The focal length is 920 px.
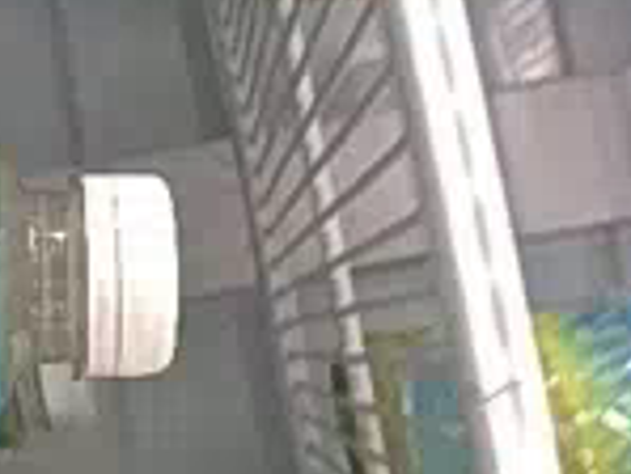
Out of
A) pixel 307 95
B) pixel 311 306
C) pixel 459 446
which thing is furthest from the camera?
pixel 311 306

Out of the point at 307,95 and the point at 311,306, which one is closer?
the point at 307,95

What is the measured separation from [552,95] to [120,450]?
12.39 inches

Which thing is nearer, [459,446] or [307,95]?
[459,446]

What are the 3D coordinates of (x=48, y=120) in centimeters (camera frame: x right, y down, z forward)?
(-15.6, -6.9, 52.5)

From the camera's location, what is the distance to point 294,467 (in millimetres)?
515

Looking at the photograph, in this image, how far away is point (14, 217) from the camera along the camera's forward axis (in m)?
0.169

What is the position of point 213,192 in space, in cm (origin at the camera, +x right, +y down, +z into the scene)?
(-5.8, -2.5, 51.6)

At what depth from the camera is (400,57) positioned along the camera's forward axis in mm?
191

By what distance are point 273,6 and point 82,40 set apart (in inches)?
7.95

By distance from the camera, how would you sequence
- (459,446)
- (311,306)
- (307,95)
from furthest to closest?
(311,306), (307,95), (459,446)

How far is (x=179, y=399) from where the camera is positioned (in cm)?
51.2

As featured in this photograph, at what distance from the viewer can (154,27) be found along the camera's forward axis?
0.539 metres

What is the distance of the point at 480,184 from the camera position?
0.617 feet

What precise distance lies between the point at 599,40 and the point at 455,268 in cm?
43.8

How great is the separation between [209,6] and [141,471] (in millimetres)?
270

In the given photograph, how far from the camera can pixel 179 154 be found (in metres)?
0.515

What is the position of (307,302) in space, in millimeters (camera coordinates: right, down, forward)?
(-7, 37, 519)

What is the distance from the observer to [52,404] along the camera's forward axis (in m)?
0.345

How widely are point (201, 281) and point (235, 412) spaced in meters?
0.077

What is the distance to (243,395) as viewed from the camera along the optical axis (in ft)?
1.700

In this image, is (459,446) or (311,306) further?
(311,306)
